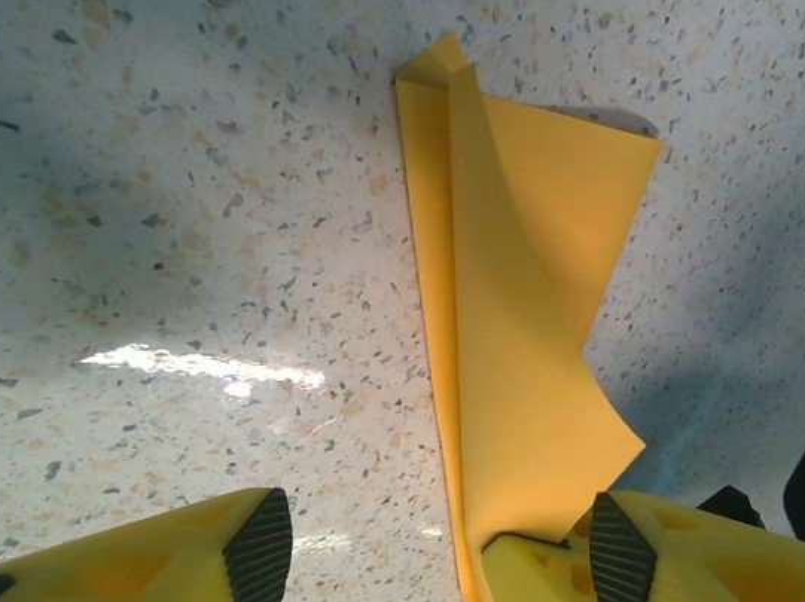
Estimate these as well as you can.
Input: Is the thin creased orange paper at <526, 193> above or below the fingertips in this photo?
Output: above
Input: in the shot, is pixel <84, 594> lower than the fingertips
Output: yes
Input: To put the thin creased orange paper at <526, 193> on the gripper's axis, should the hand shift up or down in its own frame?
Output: up
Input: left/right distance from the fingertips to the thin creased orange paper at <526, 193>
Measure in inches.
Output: right 0.8 inches
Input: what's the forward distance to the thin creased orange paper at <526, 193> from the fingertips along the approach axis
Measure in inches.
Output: roughly 2.8 inches
